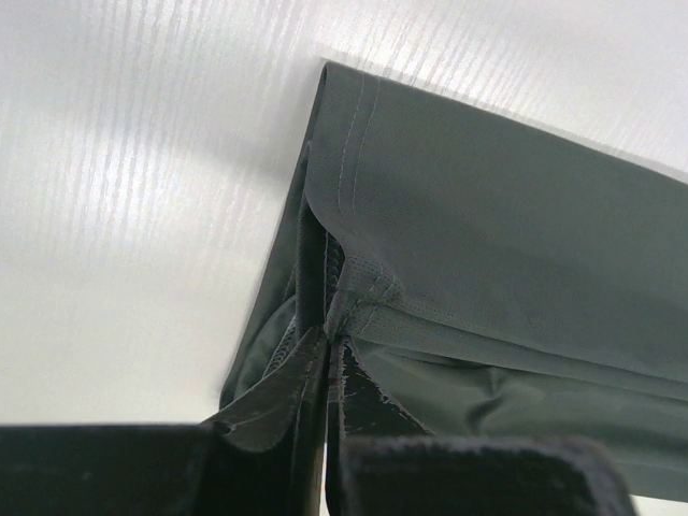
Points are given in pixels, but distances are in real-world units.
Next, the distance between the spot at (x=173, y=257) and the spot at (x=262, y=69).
3.6 inches

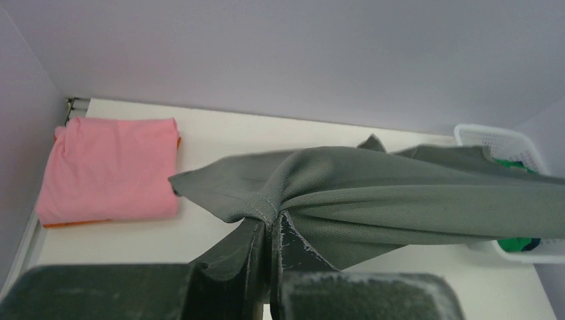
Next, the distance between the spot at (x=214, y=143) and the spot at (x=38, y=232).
14.2 inches

